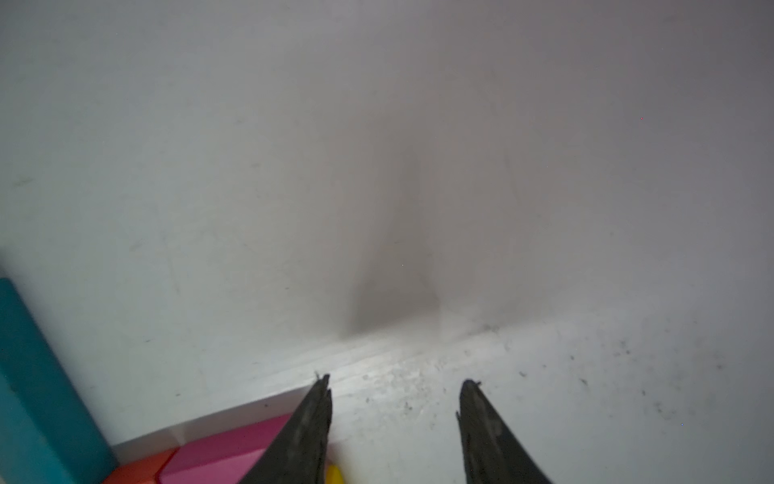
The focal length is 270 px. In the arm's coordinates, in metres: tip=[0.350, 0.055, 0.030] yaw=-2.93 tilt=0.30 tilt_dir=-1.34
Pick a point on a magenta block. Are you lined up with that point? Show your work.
Magenta block: pixel (225, 452)
Spot straight below the gripper: (387, 362)
Error right in the image: about -0.065 m
Error up in the image: about -0.029 m
Image right, in the arm's axes = (cos(yaw), sin(yaw)) = (cos(-2.93), sin(-2.93)) = (-0.978, -0.210)
Image up, in the arm's axes = (-sin(yaw), cos(yaw)) = (0.210, -0.978)
Move = error right * image right + error up * image up = -0.065 * (-0.978, -0.210) + (-0.029) * (0.210, -0.978) = (0.057, 0.042) m
Goal = tip + move = (0.350, 0.055) + (0.057, 0.042) = (0.407, 0.097) m
Length of the move = sqrt(0.057^2 + 0.042^2) = 0.071 m
Lined up (within 0.02 m)? 0.071 >= 0.02, so no
